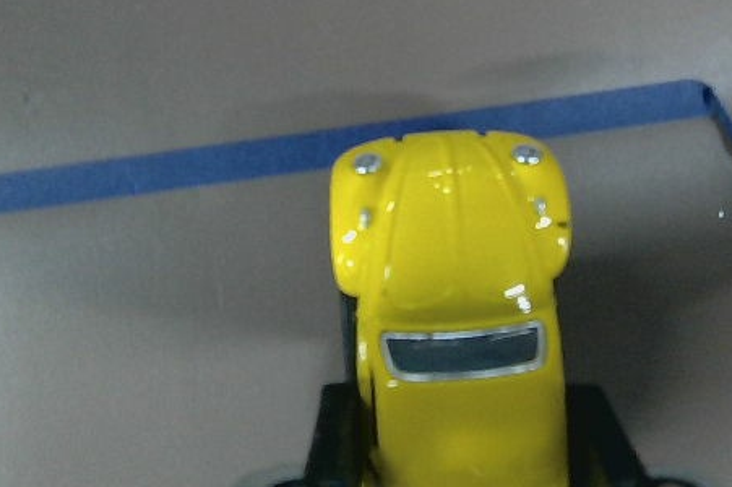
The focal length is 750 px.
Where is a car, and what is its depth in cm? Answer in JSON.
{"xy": [452, 229], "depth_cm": 14.0}
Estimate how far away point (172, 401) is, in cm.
20.4
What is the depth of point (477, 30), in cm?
19.4
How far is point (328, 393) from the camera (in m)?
0.147
